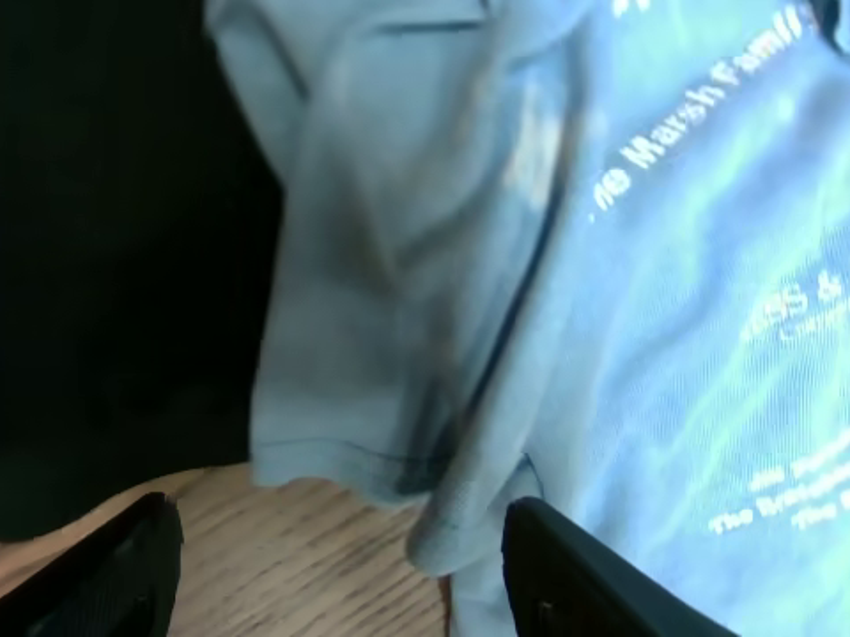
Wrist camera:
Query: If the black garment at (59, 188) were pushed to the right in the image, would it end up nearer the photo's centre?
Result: yes
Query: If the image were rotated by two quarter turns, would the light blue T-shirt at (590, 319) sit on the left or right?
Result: left
